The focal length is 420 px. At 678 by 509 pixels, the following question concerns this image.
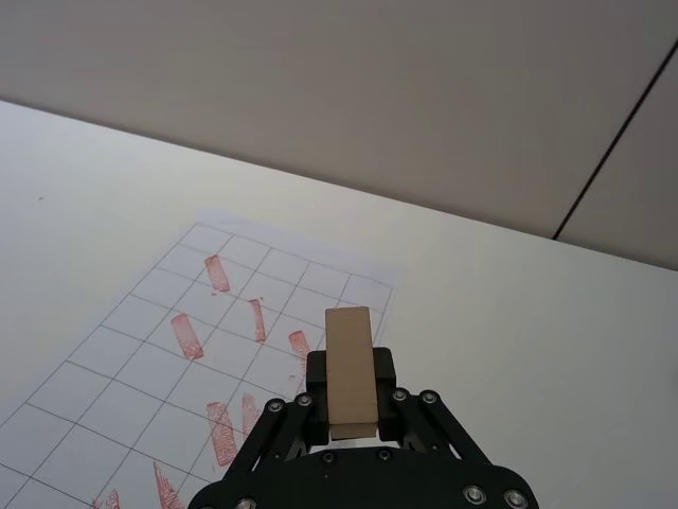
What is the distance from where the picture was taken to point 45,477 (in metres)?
0.235

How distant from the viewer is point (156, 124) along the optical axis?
1.574 ft

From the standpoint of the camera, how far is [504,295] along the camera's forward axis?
38.2cm

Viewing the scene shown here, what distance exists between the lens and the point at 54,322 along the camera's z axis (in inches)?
12.01

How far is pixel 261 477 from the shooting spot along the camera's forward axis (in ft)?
0.367

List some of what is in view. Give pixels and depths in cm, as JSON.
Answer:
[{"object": "stamp", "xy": [349, 345], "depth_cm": 16.4}]

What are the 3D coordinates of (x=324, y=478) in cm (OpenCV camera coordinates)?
(-0.3, 6.0, 11.1)

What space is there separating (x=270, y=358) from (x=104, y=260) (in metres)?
0.170

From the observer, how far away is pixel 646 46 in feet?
1.055

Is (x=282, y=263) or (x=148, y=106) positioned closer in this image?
(x=282, y=263)

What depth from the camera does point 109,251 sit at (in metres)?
0.358

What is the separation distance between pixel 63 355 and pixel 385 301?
0.802ft

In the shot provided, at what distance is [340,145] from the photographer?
44.4 cm

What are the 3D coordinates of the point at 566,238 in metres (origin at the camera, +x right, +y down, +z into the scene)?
(0.248, -0.018, 0.449)

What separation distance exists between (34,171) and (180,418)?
1.047 feet

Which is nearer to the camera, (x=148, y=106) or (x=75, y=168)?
(x=75, y=168)

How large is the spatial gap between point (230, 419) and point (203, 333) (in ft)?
0.233

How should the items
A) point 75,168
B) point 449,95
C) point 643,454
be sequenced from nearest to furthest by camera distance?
point 643,454 → point 449,95 → point 75,168
